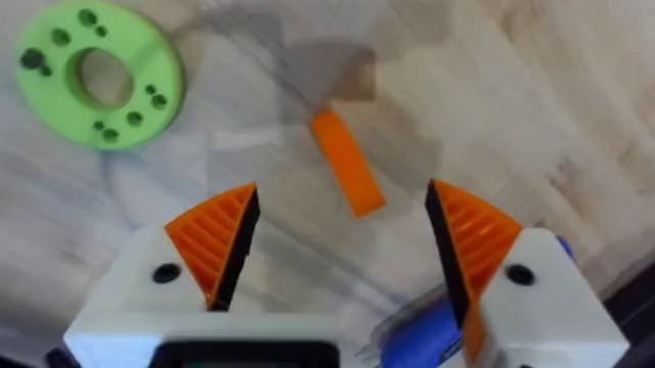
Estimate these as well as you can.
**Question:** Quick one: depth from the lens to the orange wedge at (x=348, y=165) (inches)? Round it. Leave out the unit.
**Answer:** 9

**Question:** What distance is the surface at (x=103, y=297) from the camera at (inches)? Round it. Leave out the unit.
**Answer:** 6

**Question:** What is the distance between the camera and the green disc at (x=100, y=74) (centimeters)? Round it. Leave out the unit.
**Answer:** 24

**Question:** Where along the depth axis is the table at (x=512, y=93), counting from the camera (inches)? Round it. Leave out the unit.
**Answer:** 12

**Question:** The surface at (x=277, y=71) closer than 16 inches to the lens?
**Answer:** yes

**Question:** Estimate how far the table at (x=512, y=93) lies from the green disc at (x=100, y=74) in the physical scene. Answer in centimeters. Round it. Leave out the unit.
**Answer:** 30

